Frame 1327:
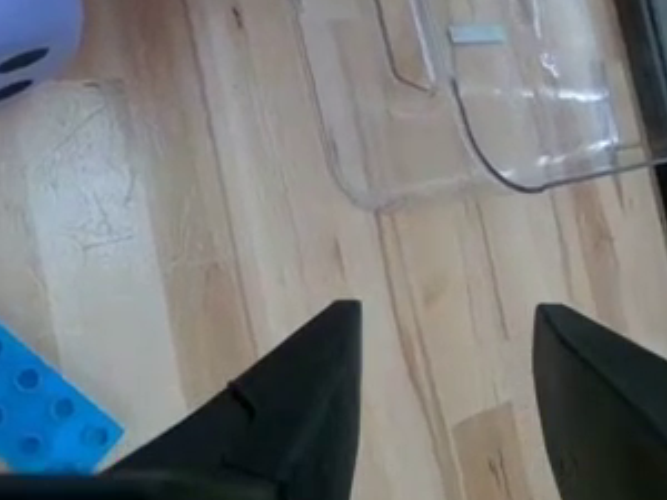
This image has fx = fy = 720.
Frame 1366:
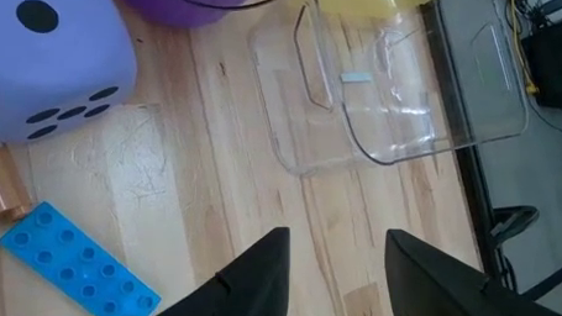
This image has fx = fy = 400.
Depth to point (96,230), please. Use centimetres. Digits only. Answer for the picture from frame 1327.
29.3
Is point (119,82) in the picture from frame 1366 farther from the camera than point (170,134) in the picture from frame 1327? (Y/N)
N
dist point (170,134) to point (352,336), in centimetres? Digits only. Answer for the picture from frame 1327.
24.0
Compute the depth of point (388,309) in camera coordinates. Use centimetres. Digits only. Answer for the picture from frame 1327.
36.1
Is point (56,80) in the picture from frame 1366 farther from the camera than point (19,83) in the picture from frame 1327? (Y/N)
N
